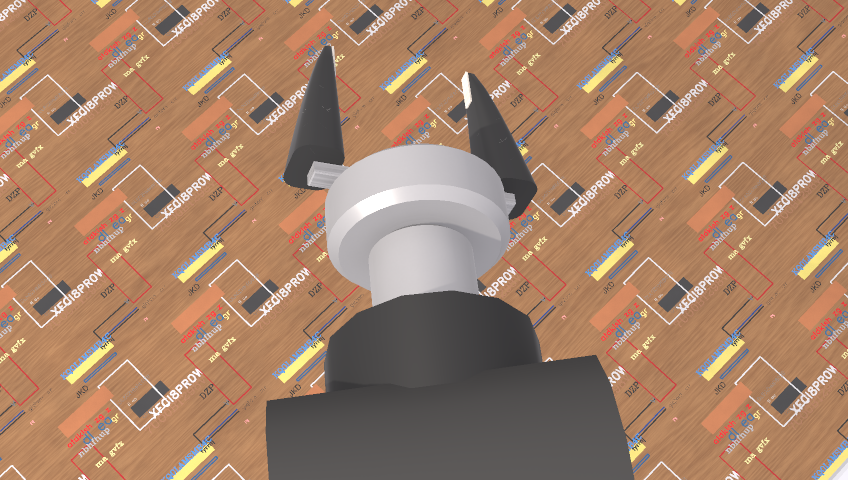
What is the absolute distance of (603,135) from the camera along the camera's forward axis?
1.655 meters

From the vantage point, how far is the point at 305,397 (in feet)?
1.578

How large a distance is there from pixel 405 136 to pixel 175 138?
26.3 centimetres

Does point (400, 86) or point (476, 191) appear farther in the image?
point (400, 86)

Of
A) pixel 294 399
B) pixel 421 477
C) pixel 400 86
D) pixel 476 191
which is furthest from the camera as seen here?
pixel 400 86

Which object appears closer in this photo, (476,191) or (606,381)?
(606,381)

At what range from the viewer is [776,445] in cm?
153.3

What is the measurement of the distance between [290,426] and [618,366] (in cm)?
113.2

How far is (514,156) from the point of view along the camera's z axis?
1.948ft

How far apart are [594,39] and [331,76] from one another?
1.145 metres

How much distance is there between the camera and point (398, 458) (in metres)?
0.450

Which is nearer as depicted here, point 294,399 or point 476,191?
point 294,399

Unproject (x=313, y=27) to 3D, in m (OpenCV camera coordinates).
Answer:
(-0.130, -0.250, 1.702)

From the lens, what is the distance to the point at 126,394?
1.551 metres

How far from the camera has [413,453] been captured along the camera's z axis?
1.479ft

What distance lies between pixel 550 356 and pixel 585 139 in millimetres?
261

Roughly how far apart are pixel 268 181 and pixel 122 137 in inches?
6.99

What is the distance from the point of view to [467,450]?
45.0 centimetres

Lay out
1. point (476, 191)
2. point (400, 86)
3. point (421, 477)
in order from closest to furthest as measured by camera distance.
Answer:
point (421, 477)
point (476, 191)
point (400, 86)

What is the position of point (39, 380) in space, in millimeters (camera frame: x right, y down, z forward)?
(-414, 151, 1556)

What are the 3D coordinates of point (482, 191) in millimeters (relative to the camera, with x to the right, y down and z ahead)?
(22, -18, 544)

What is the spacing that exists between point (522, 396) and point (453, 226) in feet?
0.342

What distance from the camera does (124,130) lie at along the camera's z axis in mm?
1656
